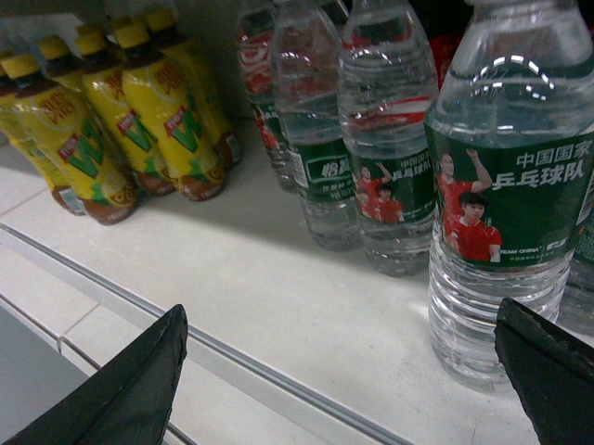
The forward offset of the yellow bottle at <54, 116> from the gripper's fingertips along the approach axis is 319 mm.
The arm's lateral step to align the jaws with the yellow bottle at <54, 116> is 280 mm left.
